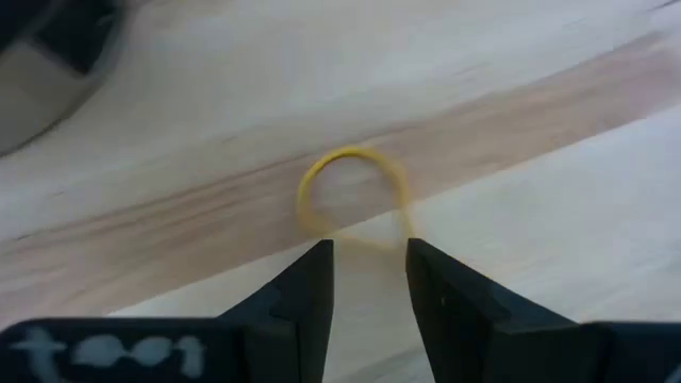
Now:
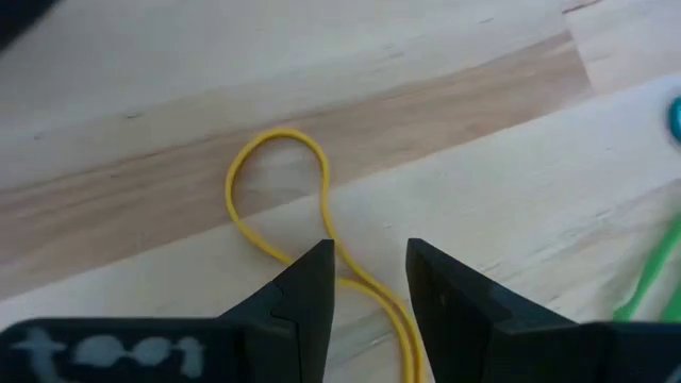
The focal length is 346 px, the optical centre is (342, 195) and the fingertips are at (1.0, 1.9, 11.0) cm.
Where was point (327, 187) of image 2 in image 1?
[405, 203]
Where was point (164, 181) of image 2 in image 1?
[248, 200]
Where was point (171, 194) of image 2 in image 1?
[254, 212]
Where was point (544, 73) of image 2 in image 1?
[638, 75]
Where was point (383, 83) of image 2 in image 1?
[464, 95]
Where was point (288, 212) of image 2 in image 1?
[362, 230]
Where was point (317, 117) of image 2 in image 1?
[396, 133]
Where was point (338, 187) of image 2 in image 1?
[416, 203]
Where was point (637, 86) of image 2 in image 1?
out of view
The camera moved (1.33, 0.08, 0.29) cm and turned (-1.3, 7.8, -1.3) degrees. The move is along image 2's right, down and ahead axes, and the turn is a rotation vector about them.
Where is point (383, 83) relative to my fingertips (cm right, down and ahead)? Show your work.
Same point in image 1: (464, 95)
Lens distortion: small
Without the rotation = (464, 95) rotated by (1.3, -7.8, 1.3) degrees = (416, 93)
Parallax in x = 416 - 383 = 33 px
Pixels from centre = 416 - 342 = 74 px
Depth = (focal length · move right - pixels from centre · move ahead) / parallax = (346 · 1.33 - 74 · 0.29) / 33 = (460.18 - 21.46) / 33 = 438.72 / 33 = 13.3 cm
Right of the camera = (x - centre x) · depth / focal length = (383 - 342) · 13.3 / 346 = 1.6 cm
Down from the camera = (y - centre y) · depth / focal length = (83 - 195) · 13.3 / 346 = -4.3 cm
From the fingertips = (right, down, depth) - fingertips = (1.6, -4.3, 13.3) - (1.0, 1.9, 11.0) = (0.6, -6.2, 2.3) cm
Between the fingers? no
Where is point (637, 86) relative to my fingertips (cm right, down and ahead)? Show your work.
Same point in image 1: out of view, so can't triangulate
Depth ≈ 14.6 cm
Right of the camera ≈ 12.6 cm
Down from the camera ≈ -4.6 cm
From the fingertips = (right, down, depth) - fingertips = (12.6, -4.6, 14.6) - (1.0, 1.9, 11.0) = (11.6, -6.5, 3.6) cm
Between the fingers? no
